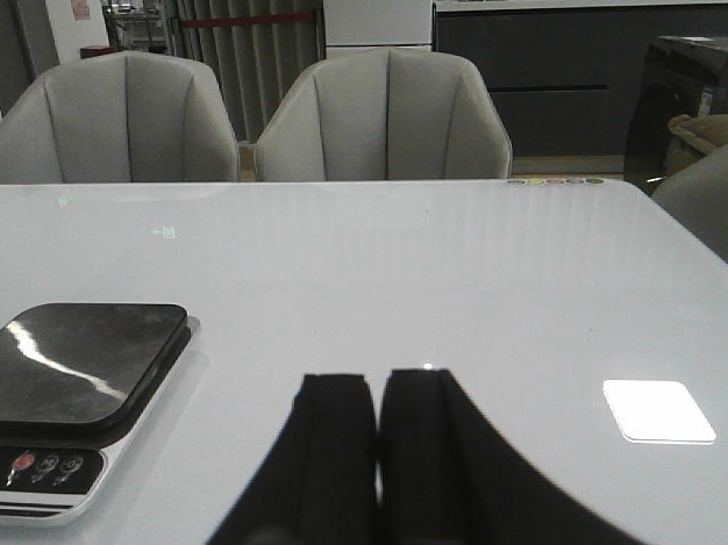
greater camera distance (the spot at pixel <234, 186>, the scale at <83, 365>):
spot at pixel <234, 186>
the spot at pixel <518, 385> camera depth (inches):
17.2
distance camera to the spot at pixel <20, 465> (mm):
333
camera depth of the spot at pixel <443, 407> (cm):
10.9
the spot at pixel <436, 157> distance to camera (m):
1.173
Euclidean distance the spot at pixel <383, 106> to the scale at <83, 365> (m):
0.936
